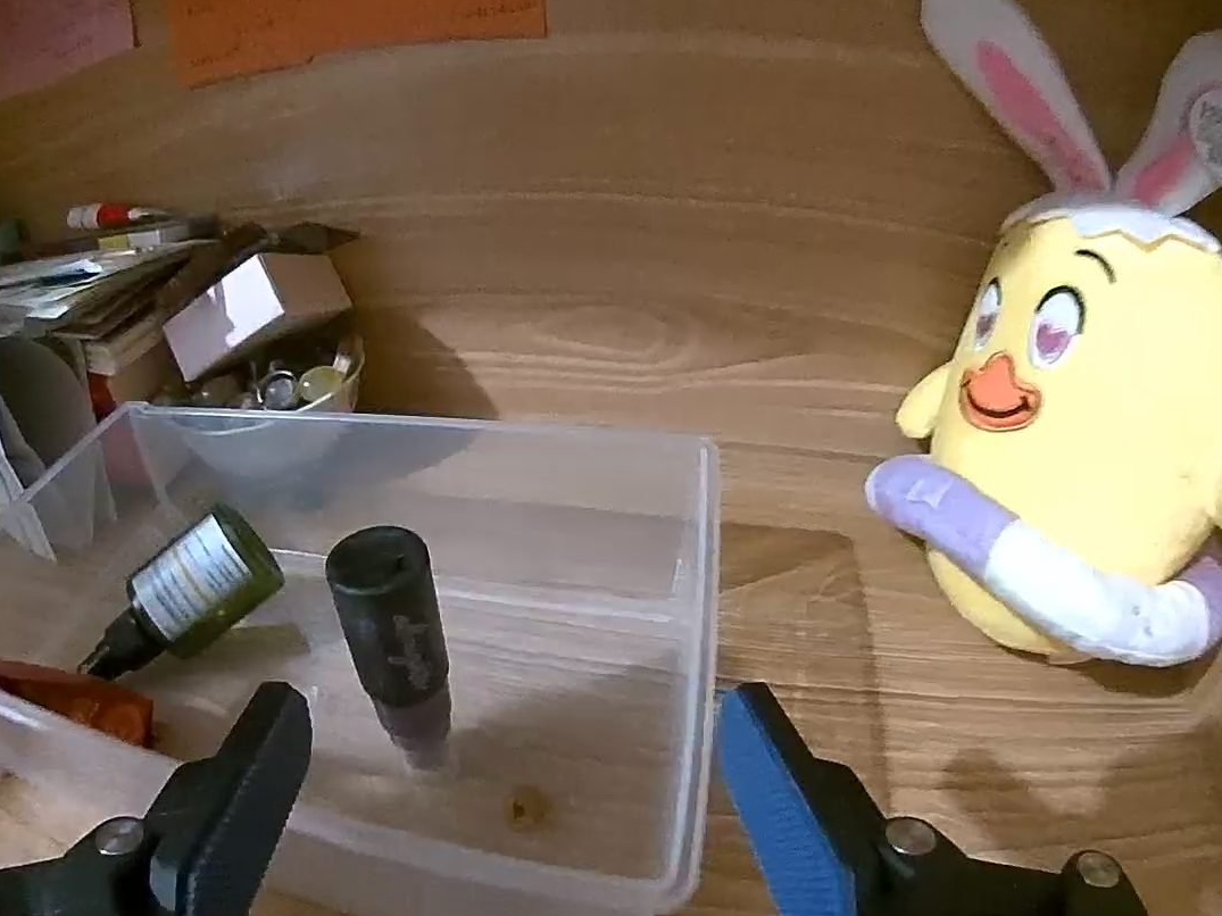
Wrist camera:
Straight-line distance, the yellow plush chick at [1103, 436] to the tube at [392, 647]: 22.1 cm.
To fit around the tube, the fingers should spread 2.5 cm.
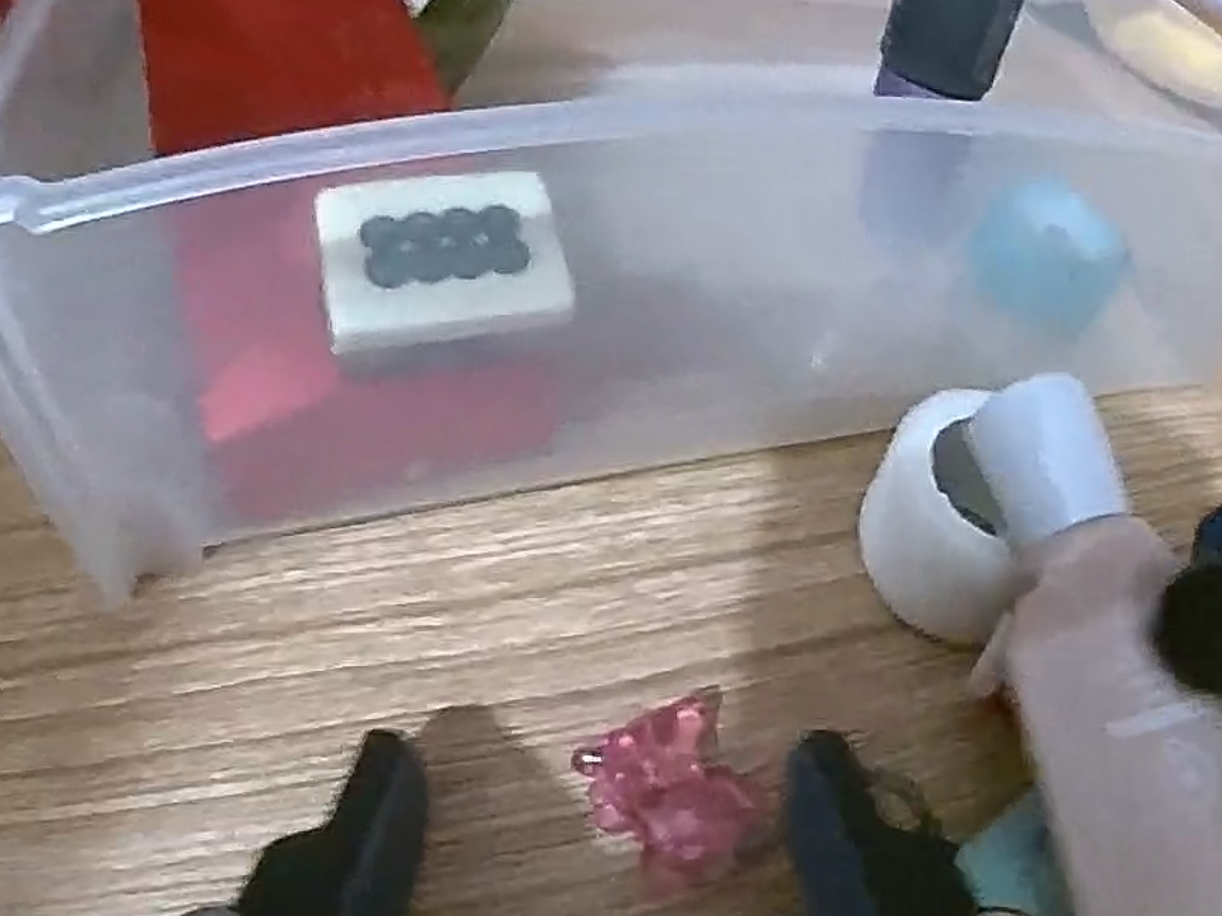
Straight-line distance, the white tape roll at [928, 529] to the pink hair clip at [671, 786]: 5.4 cm.
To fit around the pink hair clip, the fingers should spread 2.2 cm.
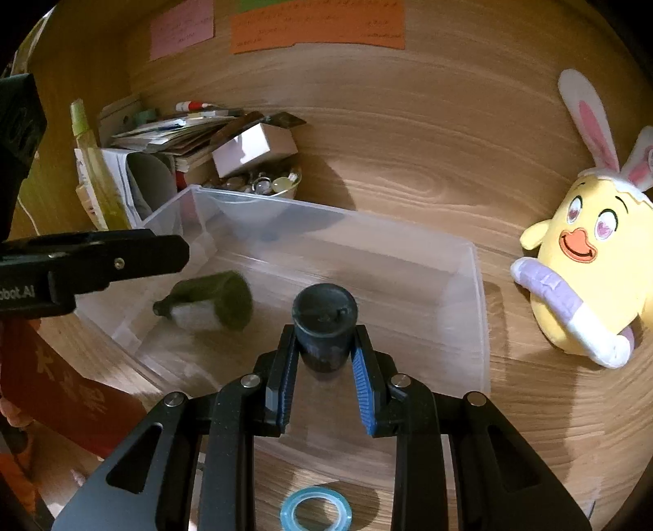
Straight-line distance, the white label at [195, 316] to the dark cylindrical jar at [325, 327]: 10.5 cm.
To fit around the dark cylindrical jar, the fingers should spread 2.4 cm.
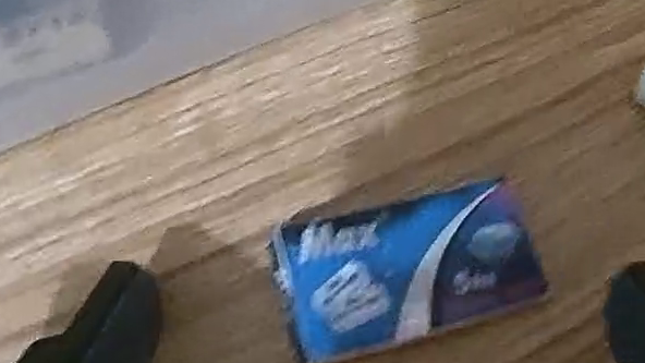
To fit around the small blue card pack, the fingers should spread 2.6 cm.
